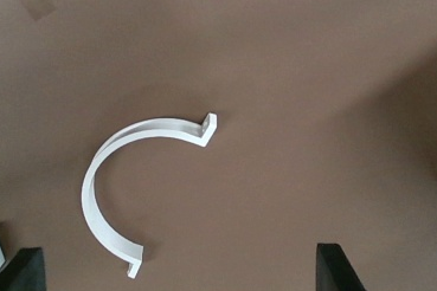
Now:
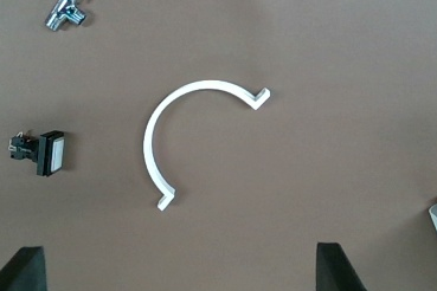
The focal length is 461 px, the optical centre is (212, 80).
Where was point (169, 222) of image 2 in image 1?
[148, 283]
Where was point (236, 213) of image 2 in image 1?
[220, 252]
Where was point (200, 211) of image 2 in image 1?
[179, 260]
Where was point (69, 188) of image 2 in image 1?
hidden
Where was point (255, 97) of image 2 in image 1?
[201, 127]
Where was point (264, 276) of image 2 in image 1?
out of view
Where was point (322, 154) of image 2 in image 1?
[303, 165]
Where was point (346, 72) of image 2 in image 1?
[307, 64]
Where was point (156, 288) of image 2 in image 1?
out of view
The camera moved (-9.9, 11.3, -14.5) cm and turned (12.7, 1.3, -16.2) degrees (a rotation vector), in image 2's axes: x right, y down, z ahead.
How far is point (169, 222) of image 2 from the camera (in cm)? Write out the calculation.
In image 1: (148, 283)
Lens distortion: small
Corrected for the turn = (148, 283) rotated by (-12.7, -1.3, 16.2) degrees = (51, 388)
Shift in y = 388 - 222 = 166 px
Pixels from centre = 388 - 80 = 308 px
Depth = (focal length * move down - pixels from centre * move ahead) / shift = (461 * 11.3 - 308 * (-14.5)) / 166 = (5209.3 - (-4466)) / 166 = 9675.3 / 166 = 58.3 cm
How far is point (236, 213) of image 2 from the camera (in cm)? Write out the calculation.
In image 1: (220, 252)
Lens distortion: small
Corrected for the turn = (220, 252) rotated by (-12.7, -1.3, 16.2) degrees = (140, 373)
Shift in y = 373 - 213 = 160 px
Pixels from centre = 373 - 80 = 293 px
Depth = (focal length * move down - pixels from centre * move ahead) / shift = (461 * 11.3 - 293 * (-14.5)) / 160 = (5209.3 - (-4248.5)) / 160 = 9457.8 / 160 = 59.1 cm
